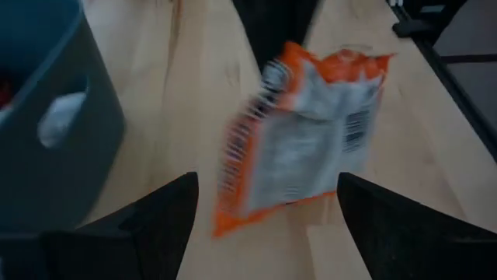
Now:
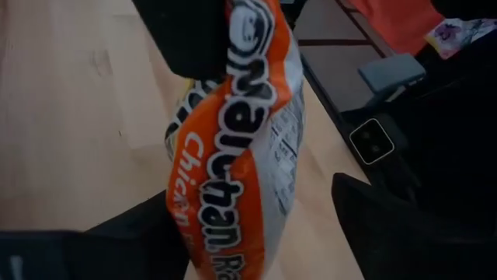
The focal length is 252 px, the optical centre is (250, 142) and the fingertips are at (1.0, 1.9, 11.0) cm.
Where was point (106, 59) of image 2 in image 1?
[236, 70]
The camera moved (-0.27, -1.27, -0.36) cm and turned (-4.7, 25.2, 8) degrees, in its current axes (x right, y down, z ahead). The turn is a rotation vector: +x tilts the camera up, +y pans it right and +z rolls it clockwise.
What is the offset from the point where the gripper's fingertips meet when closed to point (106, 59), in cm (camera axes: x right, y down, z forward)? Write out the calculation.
In image 1: (236, 70)
Lens distortion: small
Corrected for the turn = (236, 70) rotated by (4.7, -25.2, -8) degrees = (98, 46)
Parallax in y = 46 - 59 = -13 px
Pixels from centre = 46 - 142 = -96 px
Depth = (focal length * move down - pixels from centre * move ahead) / parallax = (252 * (-1.27) - (-96) * (-0.36)) / (-13) = (-320.04 - 34.56) / (-13) = -354.6 / (-13) = 27.3 cm
Right of the camera ≈ -15.8 cm
Down from the camera ≈ -9.1 cm
From the fingertips = (right, down, depth) - fingertips = (-15.8, -9.1, 27.3) - (1.0, 1.9, 11.0) = (-16.8, -11.0, 16.3) cm
Would closing now pinch that exact spot? no
